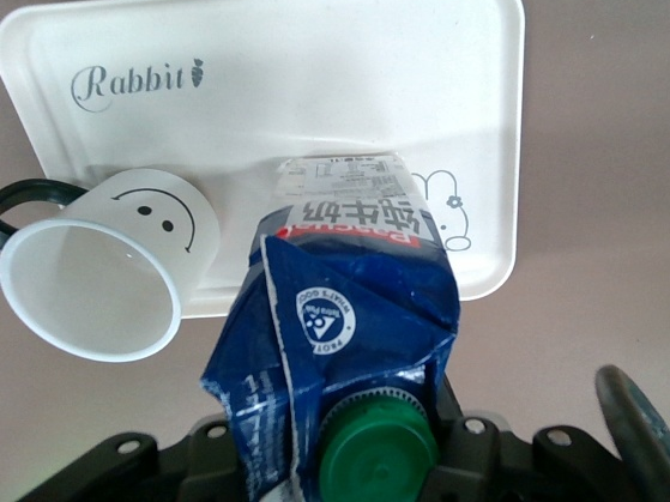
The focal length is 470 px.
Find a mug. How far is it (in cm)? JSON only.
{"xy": [109, 274], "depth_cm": 29.4}
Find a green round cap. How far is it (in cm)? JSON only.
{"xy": [379, 452], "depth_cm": 10.8}
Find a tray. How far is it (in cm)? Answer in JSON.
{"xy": [301, 59], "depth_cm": 27.5}
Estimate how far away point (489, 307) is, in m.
0.362
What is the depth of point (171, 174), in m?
0.303
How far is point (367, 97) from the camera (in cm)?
28.5
